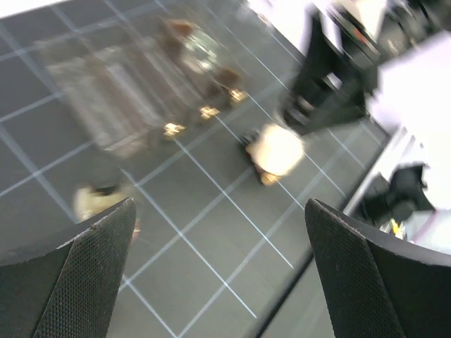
**Question:** How far is the black cap at pixel column 103, row 172 laterally from where the fingertips are?
[A] left: 8.7 centimeters [B] right: 8.7 centimeters
**Answer:** A

**Question:** Report the depth value at the black cap at pixel column 103, row 172.
[A] 10.0 centimeters [B] 20.6 centimeters
**Answer:** B

